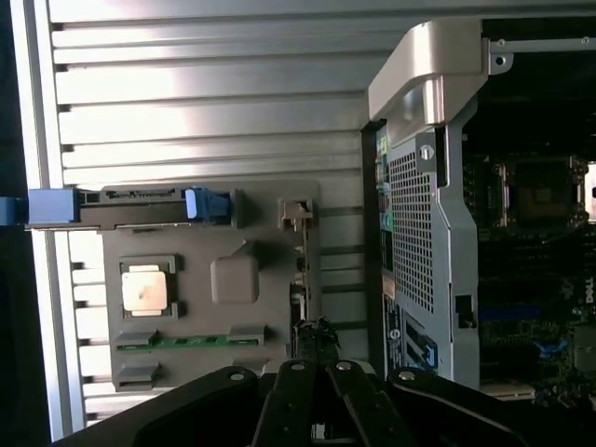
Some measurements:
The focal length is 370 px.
What is the distance between the camera and the surface at (138, 92)?
37 cm
Is the surface at (117, 354) more than 20 cm from where the picture was taken? Answer yes or no.
yes
what's the real distance the surface at (232, 219) to the surface at (20, 20)
29 cm
